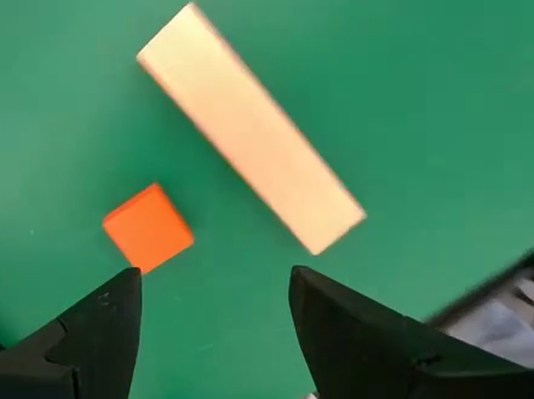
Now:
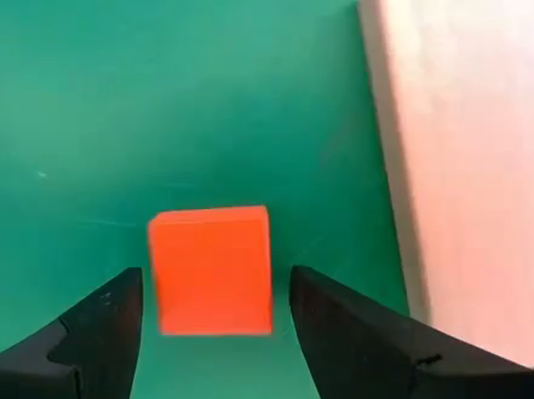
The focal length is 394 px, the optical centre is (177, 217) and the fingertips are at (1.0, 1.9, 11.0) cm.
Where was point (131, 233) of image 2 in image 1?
[98, 235]
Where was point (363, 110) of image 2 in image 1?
[175, 106]
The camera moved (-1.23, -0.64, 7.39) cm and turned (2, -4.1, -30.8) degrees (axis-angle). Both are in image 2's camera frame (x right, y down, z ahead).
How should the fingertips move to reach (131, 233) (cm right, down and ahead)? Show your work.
Same point in image 1: (98, 235)
Lens distortion: small
With the camera's turn undone = (98, 235) rotated by (-2, 4.1, 30.8) degrees = (124, 213)
Disparity in y = 213 - 233 = -20 px
Pixels from centre = 213 - 217 = -4 px
Depth = (focal length × move down - pixels from centre × move ahead) / disparity = (394 × (-0.64) - (-4) × 7.39) / (-20) = (-252.16 - (-29.56)) / (-20) = -222.6 / (-20) = 11.1 cm
Right of the camera = (x - centre x) × depth / focal length = (131 - 177) × 11.1 / 394 = -1.3 cm
Down from the camera = (y - centre y) × depth / focal length = (233 - 217) × 11.1 / 394 = 0.5 cm
From the fingertips = (right, down, depth) - fingertips = (-1.3, 0.5, 11.1) - (1.0, 1.9, 11.0) = (-2.3, -1.4, 0.1) cm
Would the fingertips close on that exact spot? maybe
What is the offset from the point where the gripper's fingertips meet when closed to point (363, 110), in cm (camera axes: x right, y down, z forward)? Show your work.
Same point in image 1: (175, 106)
Lens distortion: small
With the camera's turn undone = (175, 106) rotated by (-2, 4.1, 30.8) degrees = (255, 141)
Disparity in x = 255 - 363 = -108 px
Pixels from centre = 255 - 177 = 78 px
Depth = (focal length × move right - pixels from centre × move ahead) / disparity = (394 × (-1.23) - 78 × 7.39) / (-108) = (-484.62 - 576.42) / (-108) = -1061.04 / (-108) = 9.8 cm
Right of the camera = (x - centre x) × depth / focal length = (363 - 177) × 9.8 / 394 = 4.6 cm
Down from the camera = (y - centre y) × depth / focal length = (110 - 217) × 9.8 / 394 = -2.7 cm
From the fingertips = (right, down, depth) - fingertips = (4.6, -2.7, 9.8) - (1.0, 1.9, 11.0) = (3.6, -4.6, -1.2) cm
Would the fingertips close on that exact spot? no
